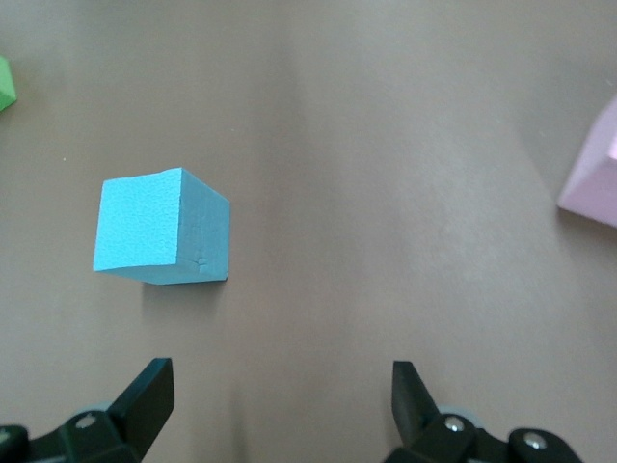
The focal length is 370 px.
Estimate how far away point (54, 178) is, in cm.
34.0
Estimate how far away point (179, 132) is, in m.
0.313
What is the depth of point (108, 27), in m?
0.374
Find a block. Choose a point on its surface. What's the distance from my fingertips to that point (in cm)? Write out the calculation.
Where the fingertips would meet: at (286, 368), depth ≈ 16.4 cm
Block: at (164, 221), depth ≈ 21.7 cm
Forward = object depth − fingertip depth = 21.7 − 16.4 = 5.3 cm
Right of the fingertips ≈ -7.5 cm
Down from the fingertips ≈ -6.7 cm
Straight-line distance = √(forward² + right² + down²) = √(5.3² + (-7.5)² + (-6.7)²) = 11.4 cm
